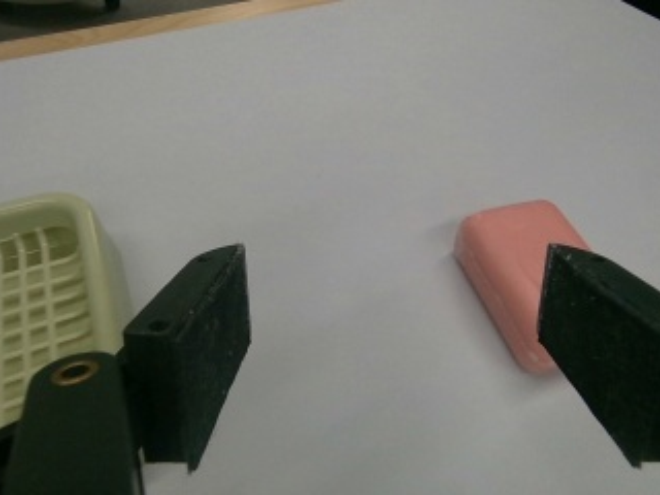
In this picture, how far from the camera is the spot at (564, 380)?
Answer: 190 millimeters
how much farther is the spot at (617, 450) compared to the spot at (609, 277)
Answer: 89 millimeters
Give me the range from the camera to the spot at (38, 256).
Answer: 201 millimeters
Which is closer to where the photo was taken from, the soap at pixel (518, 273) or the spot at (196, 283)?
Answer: The spot at (196, 283)
